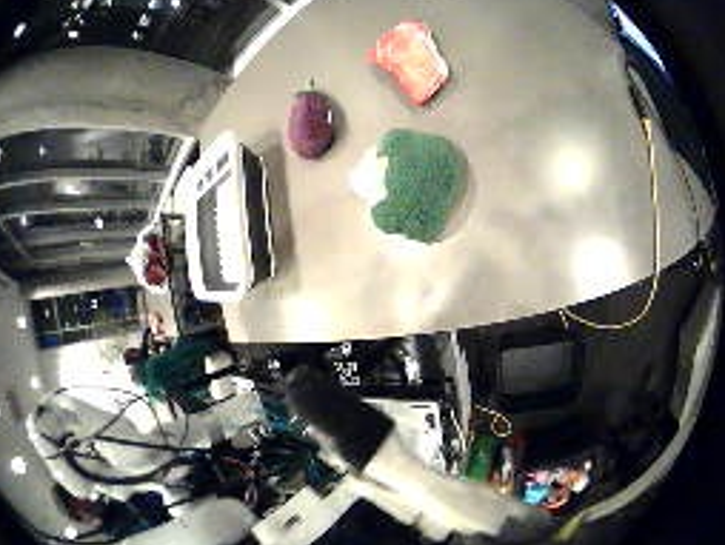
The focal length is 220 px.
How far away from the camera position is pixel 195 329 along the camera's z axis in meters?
1.23

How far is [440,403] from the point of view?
27.0cm

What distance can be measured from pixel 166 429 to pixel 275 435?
0.978 feet

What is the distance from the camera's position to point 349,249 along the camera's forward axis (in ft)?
1.26

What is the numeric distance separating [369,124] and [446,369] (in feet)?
2.28

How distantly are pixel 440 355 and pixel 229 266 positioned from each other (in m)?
0.70

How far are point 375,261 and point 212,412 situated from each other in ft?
1.85

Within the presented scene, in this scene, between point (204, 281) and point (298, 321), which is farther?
point (204, 281)

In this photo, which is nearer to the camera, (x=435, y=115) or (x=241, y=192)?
(x=435, y=115)

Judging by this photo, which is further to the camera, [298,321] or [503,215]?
[298,321]

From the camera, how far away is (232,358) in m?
1.92

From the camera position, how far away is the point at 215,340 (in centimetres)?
195.5

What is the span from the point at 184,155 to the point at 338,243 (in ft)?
8.74

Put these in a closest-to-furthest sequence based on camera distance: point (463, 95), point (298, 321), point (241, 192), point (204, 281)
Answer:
point (463, 95) → point (241, 192) → point (298, 321) → point (204, 281)

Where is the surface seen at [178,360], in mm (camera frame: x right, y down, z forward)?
(-1768, 892, 1533)

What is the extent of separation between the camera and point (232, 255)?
54.2cm

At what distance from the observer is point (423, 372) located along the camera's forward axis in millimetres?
679

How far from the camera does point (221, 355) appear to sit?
1.80 meters

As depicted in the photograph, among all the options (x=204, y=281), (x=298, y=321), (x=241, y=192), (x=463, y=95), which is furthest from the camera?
(x=204, y=281)

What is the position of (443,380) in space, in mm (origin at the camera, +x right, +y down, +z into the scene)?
(270, 344, 638)

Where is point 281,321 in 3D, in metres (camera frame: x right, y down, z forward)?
(-0.199, 0.122, 0.501)

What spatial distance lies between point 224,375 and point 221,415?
1.09 metres

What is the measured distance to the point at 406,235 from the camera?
27.2 cm
